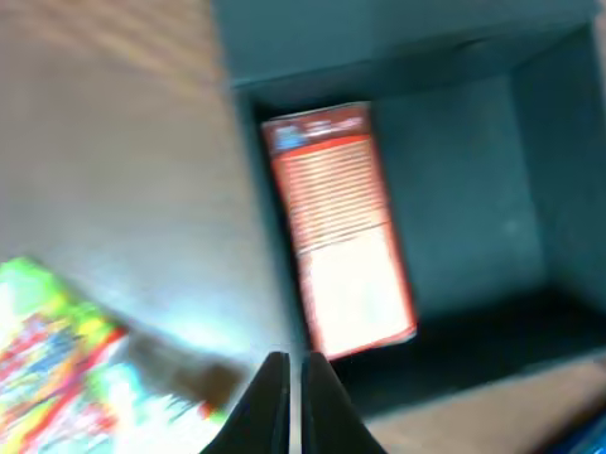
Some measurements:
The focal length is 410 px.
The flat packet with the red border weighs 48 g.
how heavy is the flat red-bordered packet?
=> It weighs 48 g.
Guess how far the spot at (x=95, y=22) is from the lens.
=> Close to 260 mm.
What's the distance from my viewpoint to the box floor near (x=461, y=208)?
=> It's roughly 295 mm from the lens.
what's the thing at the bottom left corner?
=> It's a shiny, multicoloured plastic packet, mostly green, red and white.
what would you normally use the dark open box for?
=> It's normally used for holding or storing things.
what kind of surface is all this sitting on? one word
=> Table
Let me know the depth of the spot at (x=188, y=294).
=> Looks like 275 mm.
